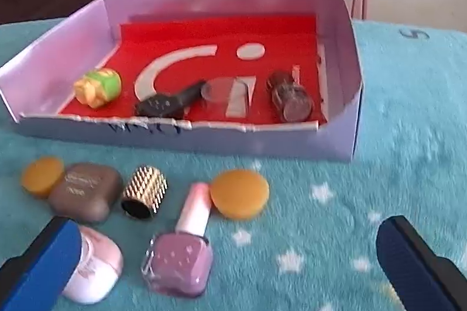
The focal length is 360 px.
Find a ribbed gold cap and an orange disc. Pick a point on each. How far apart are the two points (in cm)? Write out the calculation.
Ribbed gold cap: pixel (144, 191), depth ≈ 22.2 cm
Orange disc: pixel (42, 176), depth ≈ 24.9 cm
Gap across the image ≈ 9.0 cm
Depth gap = 24.9 - 22.2 = 2.7 cm
Straight-line distance = √(gap across the image² + depth gap²) = √(9.0² + 2.7²) = 9.4 cm
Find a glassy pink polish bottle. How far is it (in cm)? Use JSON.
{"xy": [181, 255], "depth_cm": 18.4}
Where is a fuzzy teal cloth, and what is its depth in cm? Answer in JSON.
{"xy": [432, 178], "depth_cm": 22.9}
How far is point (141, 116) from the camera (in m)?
0.294
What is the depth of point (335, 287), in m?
0.176
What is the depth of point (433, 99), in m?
0.306
